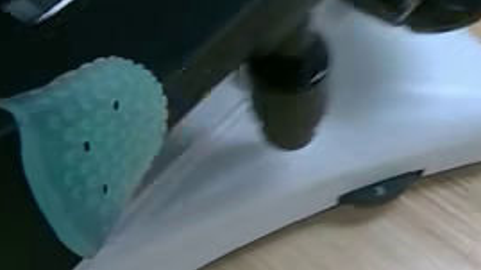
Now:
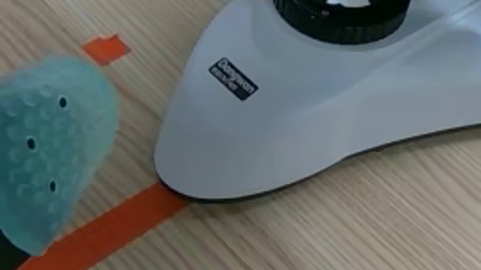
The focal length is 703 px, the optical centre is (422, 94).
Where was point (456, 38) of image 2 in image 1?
[226, 158]
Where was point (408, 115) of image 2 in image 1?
[182, 262]
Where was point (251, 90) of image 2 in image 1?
out of view
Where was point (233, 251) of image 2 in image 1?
out of view
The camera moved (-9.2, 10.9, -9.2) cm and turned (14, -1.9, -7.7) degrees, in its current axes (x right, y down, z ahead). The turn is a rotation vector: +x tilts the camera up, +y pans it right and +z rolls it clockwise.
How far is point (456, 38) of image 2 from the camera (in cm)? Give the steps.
Match in image 1: (226, 158)
Lens distortion: small
Without the rotation = (226, 158) rotated by (-14, 1.9, 7.7) degrees = (223, 310)
Parallax in y = 310 - 38 = 272 px
Pixels from centre = 310 - 94 = 216 px
Depth = (focal length * move down - pixels from centre * move ahead) / parallax = (703 * 10.9 - 216 * (-9.2)) / 272 = (7662.7 - (-1987.2)) / 272 = 9649.9 / 272 = 35.5 cm
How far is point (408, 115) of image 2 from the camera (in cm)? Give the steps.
Match in image 1: (182, 262)
Lens distortion: small
Without the rotation = (182, 262) rotated by (-14, 1.9, 7.7) degrees = (154, 419)
Parallax in y = 419 - 115 = 304 px
Pixels from centre = 419 - 94 = 325 px
Depth = (focal length * move down - pixels from centre * move ahead) / parallax = (703 * 10.9 - 325 * (-9.2)) / 304 = (7662.7 - (-2990)) / 304 = 10652.7 / 304 = 35.0 cm
